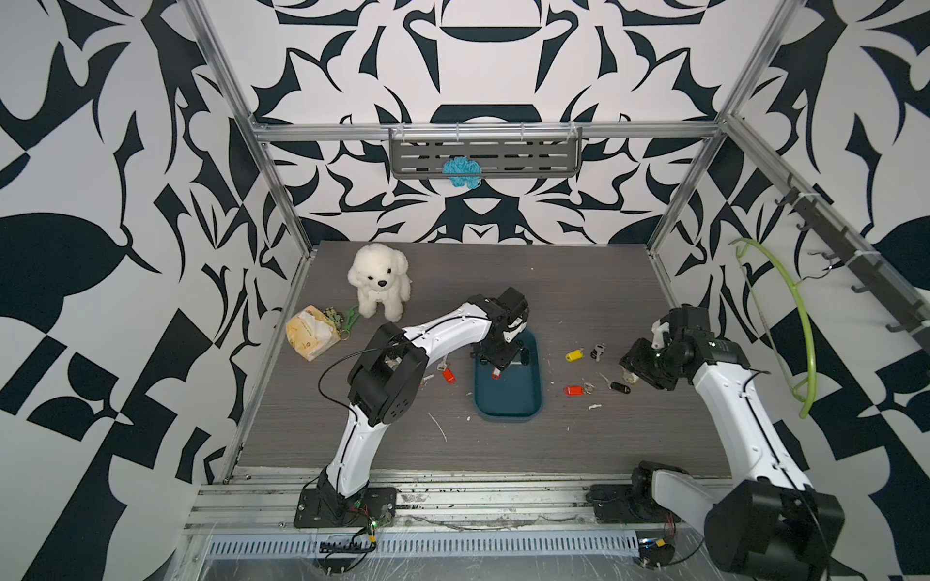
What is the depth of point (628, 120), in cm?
94.6
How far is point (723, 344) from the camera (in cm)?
56.9
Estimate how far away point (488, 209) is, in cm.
116.2
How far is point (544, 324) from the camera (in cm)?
104.3
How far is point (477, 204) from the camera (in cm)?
114.5
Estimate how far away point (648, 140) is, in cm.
98.8
